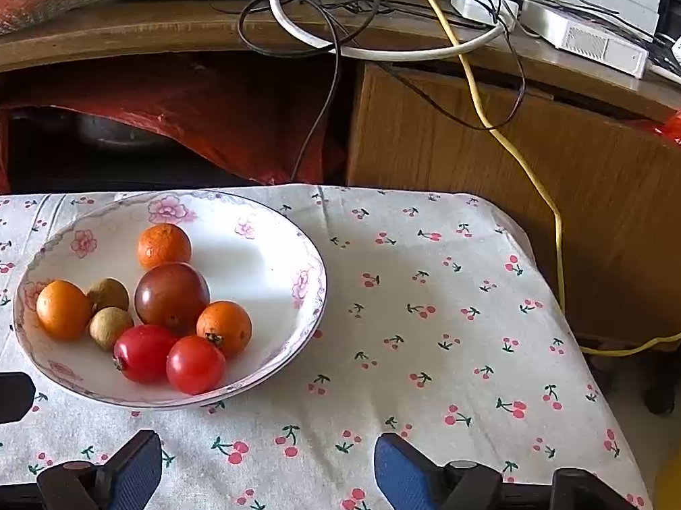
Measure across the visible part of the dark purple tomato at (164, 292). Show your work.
Physical size ≈ 3.9 cm
Edges: (140, 278), (200, 314)
Apparent size = √((200 − 140)² + (314 − 278)²) = 70 px
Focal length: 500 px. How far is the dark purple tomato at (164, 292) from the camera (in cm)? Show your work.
Distance = focal length × physical size ÷ apparent size = 500 × 3.9 ÷ 70 = 27.9 cm
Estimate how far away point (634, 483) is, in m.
0.212
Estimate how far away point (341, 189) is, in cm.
38.2
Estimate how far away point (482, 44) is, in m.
0.306
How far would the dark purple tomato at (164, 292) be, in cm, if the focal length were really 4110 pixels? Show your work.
Distance = focal length × physical size ÷ apparent size = 4110 × 3.9 ÷ 70 = 229.0 cm
